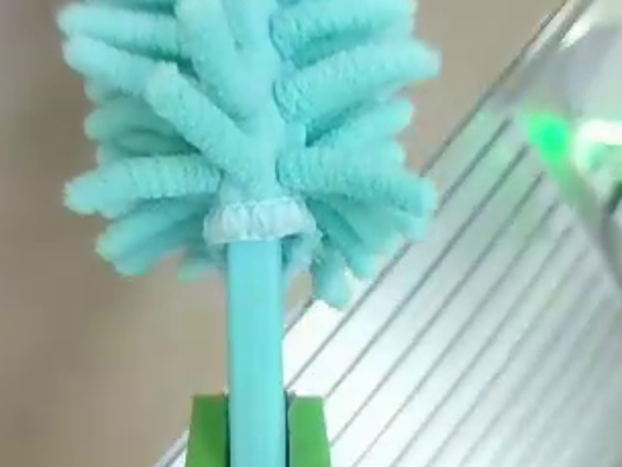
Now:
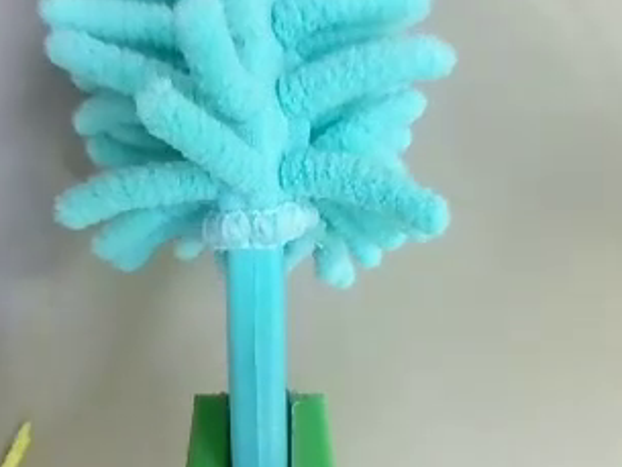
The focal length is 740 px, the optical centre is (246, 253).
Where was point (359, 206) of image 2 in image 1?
moved
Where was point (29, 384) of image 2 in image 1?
out of view
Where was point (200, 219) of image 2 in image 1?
moved
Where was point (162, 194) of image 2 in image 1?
moved
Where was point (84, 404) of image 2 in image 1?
out of view
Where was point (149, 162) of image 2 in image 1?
moved
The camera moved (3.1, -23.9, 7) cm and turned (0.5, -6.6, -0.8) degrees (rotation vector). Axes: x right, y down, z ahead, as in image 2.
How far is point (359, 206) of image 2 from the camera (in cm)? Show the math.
In image 1: it moved, so can't triangulate
Depth by eye: about 12.7 cm
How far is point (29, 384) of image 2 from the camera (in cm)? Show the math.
In image 1: out of view, so can't triangulate
Depth by eye: about 21.3 cm
